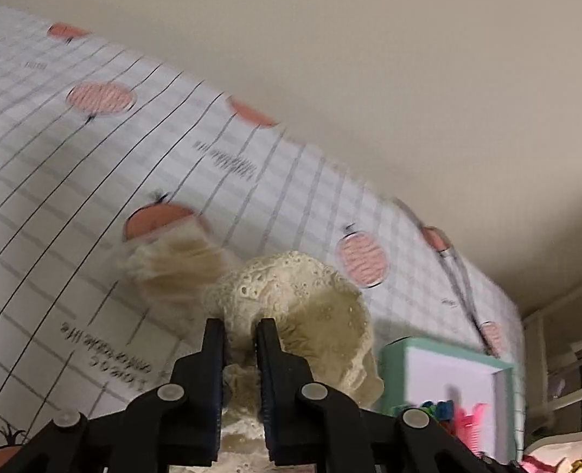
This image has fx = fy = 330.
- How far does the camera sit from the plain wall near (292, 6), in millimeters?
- 324 mm
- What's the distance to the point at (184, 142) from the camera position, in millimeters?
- 304 mm
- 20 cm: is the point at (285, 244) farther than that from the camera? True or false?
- true
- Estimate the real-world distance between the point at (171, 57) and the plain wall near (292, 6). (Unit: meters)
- 0.178 m
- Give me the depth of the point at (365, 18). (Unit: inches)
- 12.4 in
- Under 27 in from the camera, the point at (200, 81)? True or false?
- true
